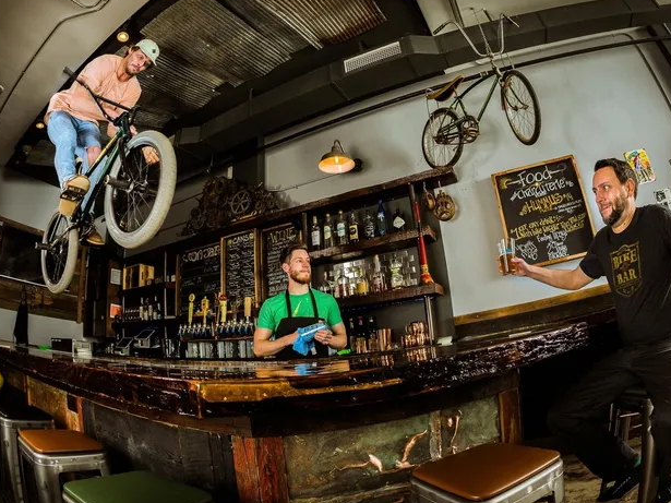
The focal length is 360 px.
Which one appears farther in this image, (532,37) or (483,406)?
(532,37)

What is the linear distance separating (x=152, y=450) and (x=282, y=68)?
8.42 ft

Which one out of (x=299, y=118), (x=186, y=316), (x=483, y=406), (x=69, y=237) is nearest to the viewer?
(x=483, y=406)

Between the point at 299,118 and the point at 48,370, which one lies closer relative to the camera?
the point at 48,370

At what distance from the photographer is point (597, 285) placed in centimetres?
228

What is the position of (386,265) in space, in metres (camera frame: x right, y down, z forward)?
(0.47, 0.13, 3.37)

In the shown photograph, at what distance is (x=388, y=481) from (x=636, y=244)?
1.50 meters

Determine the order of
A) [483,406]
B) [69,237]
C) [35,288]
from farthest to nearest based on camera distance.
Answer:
[69,237] > [35,288] > [483,406]

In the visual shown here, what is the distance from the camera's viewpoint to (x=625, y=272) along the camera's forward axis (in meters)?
1.69

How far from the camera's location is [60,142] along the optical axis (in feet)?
5.85

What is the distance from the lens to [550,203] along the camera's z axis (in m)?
2.62

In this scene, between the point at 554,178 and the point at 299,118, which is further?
the point at 299,118

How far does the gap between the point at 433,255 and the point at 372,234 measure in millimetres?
618

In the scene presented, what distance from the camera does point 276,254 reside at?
153 inches

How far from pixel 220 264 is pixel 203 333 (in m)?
0.77

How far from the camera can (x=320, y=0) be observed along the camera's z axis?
2.31m

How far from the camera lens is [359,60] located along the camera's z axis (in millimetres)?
2795

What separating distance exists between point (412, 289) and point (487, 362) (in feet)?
6.48

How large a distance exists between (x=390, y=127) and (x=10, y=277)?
9.19ft

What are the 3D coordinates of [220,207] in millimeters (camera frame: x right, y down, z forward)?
(-1175, -452, 3715)

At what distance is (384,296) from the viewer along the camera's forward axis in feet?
10.1

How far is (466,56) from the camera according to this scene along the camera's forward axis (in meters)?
2.71

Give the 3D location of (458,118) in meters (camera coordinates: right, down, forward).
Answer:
(0.98, -1.06, 2.87)
